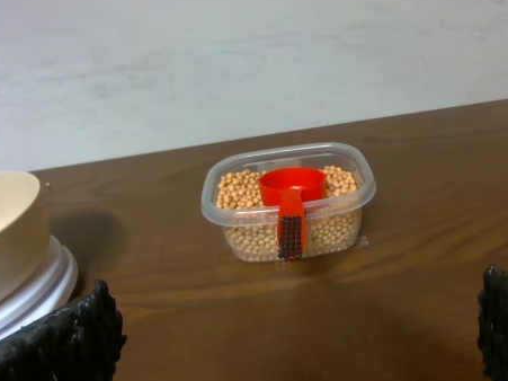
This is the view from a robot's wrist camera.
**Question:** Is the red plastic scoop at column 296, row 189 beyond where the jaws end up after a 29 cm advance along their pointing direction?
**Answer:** no

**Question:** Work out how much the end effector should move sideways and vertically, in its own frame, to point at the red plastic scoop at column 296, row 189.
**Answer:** right 0.5 cm; down 6.9 cm

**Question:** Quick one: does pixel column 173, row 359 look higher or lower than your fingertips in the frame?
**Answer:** lower

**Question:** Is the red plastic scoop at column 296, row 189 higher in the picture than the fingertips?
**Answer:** yes

